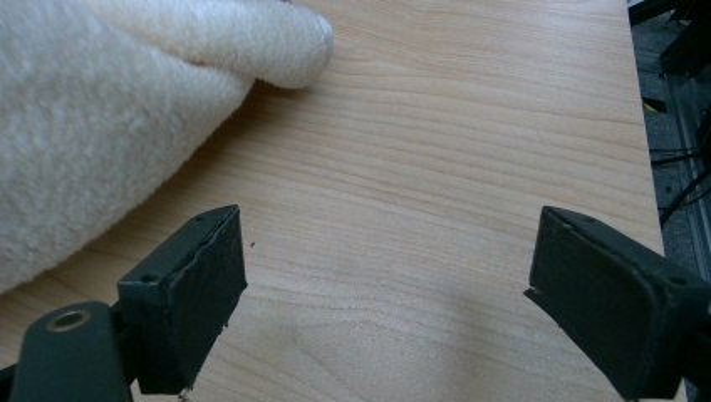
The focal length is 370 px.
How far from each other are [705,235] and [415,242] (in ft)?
3.711

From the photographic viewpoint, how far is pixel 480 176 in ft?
0.470

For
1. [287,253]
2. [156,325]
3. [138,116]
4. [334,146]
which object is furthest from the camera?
[334,146]

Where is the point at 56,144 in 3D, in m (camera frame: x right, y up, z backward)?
(-0.073, 0.014, -0.088)

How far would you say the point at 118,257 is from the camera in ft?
0.406

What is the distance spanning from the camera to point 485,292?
12.1cm

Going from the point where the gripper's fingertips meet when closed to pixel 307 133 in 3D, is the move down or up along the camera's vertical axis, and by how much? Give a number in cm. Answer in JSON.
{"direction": "up", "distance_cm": 3.5}

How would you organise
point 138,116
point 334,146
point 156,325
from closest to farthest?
point 156,325 → point 138,116 → point 334,146

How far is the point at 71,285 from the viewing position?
0.389 ft

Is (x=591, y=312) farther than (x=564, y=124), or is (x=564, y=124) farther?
(x=564, y=124)

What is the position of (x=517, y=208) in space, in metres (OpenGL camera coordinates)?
(0.061, -0.003, -0.137)

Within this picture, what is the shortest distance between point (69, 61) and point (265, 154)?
0.070 m

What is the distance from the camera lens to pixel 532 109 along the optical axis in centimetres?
16.2

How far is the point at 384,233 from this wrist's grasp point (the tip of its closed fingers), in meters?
0.019

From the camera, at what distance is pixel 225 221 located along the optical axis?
8.3cm

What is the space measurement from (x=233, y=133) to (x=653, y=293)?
0.466 ft

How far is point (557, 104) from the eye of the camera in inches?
6.45

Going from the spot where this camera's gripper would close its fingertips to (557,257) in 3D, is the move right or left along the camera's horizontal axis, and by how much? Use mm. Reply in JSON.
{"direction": "right", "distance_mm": 38}

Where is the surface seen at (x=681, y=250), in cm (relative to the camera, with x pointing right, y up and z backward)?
(78.4, -12.0, -86.9)

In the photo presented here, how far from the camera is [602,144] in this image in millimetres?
153

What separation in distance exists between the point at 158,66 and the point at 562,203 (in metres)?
0.145

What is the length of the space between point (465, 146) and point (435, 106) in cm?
2.4

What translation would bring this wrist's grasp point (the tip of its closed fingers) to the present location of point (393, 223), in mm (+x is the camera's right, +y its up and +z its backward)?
(5, -2, -20)

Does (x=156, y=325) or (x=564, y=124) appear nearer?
(x=156, y=325)

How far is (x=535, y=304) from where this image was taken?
11.8 centimetres

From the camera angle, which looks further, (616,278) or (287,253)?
(287,253)
